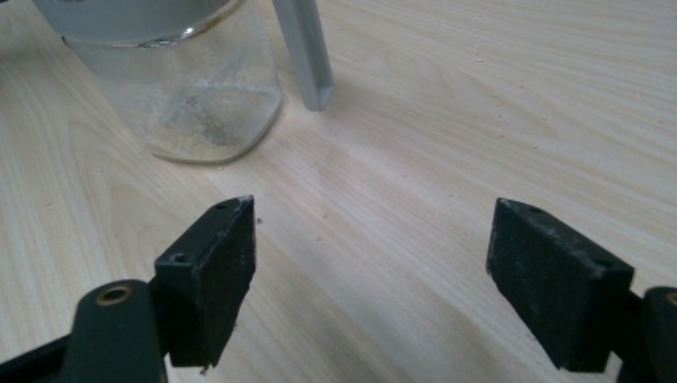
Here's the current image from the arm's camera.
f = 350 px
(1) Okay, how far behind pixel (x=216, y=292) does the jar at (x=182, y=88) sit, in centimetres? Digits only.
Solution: 7.6
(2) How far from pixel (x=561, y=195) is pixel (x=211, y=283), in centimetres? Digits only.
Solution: 14.0
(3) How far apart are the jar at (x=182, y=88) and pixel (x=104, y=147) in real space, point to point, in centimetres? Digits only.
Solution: 8.8
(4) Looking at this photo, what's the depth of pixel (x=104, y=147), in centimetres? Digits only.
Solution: 19.9
